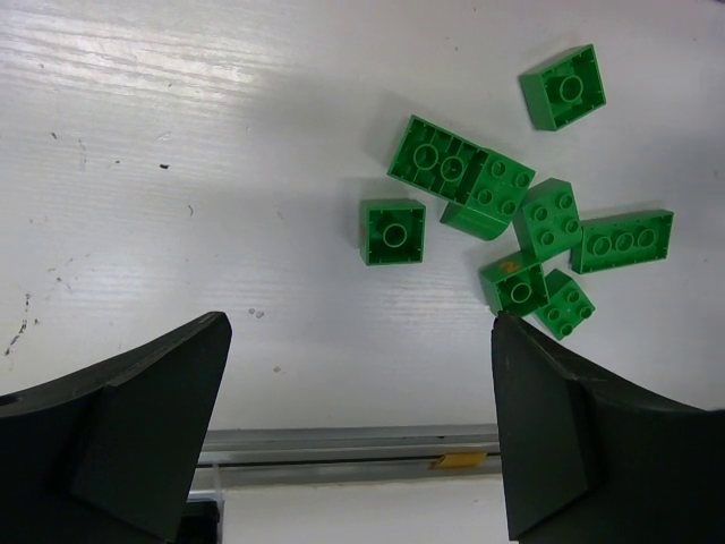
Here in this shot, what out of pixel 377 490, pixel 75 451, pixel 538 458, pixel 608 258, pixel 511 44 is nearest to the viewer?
pixel 75 451

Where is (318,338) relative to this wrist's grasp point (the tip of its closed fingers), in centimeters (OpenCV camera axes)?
(-2.1, 2.1, 12.3)

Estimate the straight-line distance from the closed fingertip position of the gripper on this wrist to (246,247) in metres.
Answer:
0.115

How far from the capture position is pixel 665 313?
0.321 meters

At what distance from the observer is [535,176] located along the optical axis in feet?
0.861

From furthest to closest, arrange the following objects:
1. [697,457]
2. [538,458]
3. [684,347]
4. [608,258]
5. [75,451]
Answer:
[684,347], [608,258], [538,458], [75,451], [697,457]

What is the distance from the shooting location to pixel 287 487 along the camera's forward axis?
301 millimetres

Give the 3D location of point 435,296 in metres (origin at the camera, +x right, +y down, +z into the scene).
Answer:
(0.045, 0.013, 0.278)

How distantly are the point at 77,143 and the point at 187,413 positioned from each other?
0.163m

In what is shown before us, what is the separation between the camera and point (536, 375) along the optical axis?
0.097 meters

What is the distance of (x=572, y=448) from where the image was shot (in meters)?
0.078

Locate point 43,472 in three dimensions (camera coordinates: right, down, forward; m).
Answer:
(-0.049, 0.030, 0.068)

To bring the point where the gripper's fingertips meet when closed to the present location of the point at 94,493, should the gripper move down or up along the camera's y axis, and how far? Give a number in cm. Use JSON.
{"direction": "down", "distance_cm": 2.3}

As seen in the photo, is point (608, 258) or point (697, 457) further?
point (608, 258)

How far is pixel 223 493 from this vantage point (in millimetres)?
294

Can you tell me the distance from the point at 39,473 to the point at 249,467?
26.2 centimetres

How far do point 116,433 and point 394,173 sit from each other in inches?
6.90

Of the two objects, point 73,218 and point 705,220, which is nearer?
point 73,218

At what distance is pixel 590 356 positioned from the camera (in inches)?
12.64

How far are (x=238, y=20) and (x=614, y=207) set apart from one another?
243 millimetres

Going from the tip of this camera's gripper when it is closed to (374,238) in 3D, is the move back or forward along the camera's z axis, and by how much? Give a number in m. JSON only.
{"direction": "forward", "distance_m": 0.089}

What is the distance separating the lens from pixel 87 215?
22.2cm

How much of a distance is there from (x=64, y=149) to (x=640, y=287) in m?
0.357

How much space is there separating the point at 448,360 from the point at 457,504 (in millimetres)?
126

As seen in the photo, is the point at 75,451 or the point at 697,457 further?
the point at 75,451

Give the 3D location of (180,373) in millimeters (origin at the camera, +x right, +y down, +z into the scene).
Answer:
(-46, 25, 113)

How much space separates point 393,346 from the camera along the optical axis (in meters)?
0.285
